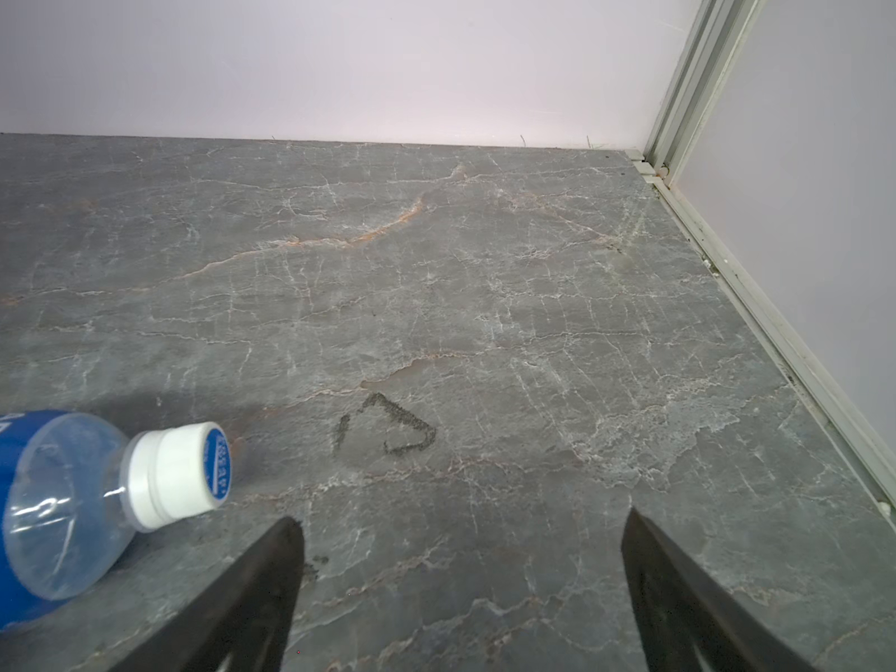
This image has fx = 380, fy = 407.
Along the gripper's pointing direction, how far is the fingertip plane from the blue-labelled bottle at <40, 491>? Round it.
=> 2 centimetres from the fingertips.
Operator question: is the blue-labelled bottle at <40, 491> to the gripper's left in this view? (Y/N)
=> Y
